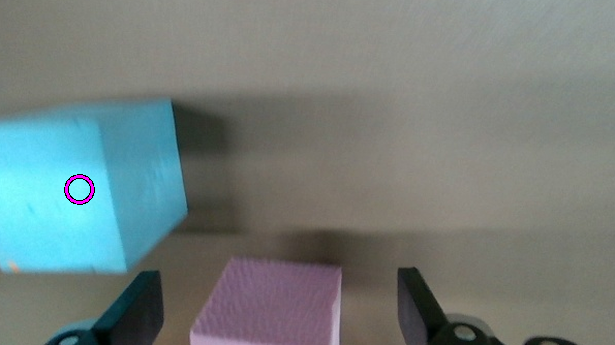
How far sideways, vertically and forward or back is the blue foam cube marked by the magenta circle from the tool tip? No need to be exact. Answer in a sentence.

That's 0.08 m left, 0.04 m up and 0.01 m back.

